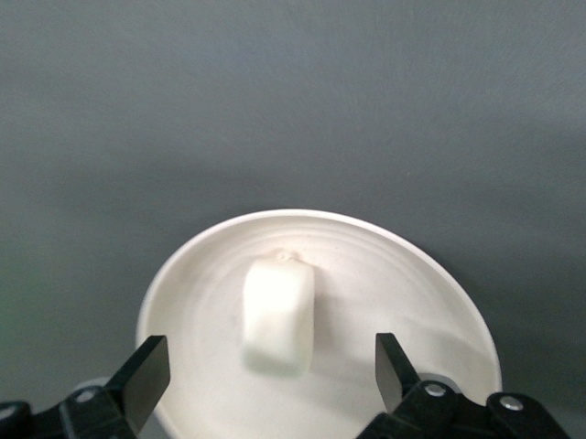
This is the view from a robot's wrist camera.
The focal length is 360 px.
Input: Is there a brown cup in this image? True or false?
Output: false
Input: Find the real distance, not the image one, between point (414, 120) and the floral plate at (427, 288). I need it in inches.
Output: I can't answer that: there isn't a floral plate in the photo.
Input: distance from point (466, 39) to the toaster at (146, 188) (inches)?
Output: I can't spot any toaster.
